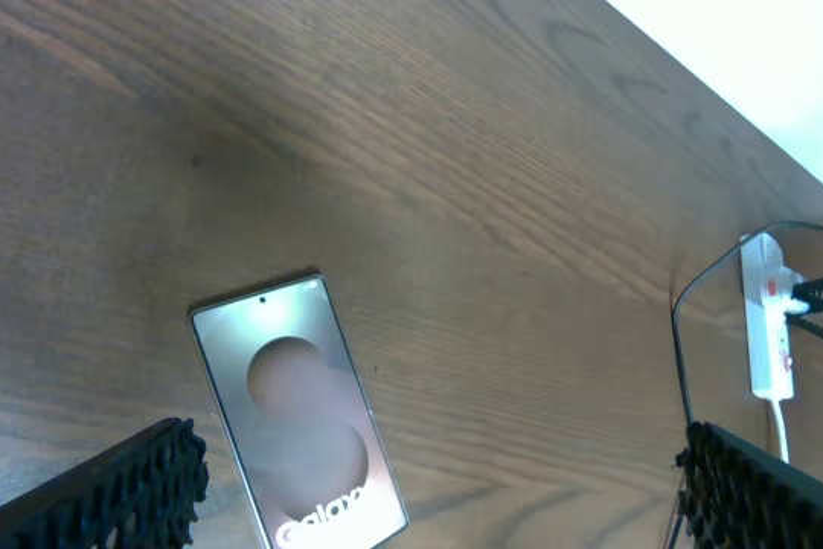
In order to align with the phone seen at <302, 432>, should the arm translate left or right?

Left, I think.

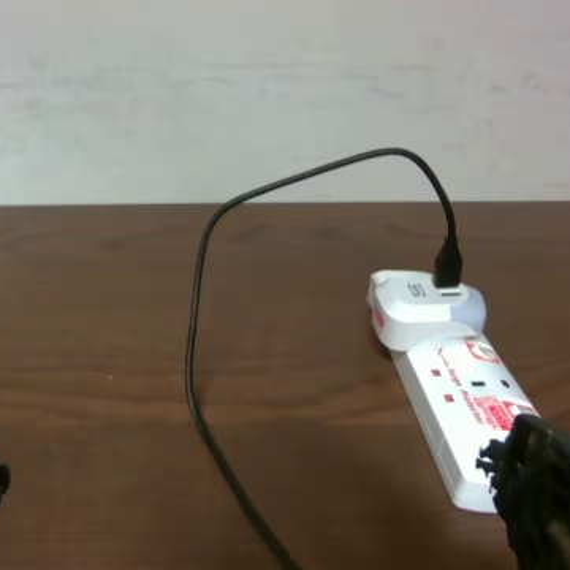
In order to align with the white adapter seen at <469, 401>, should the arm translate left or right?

Right, I think.

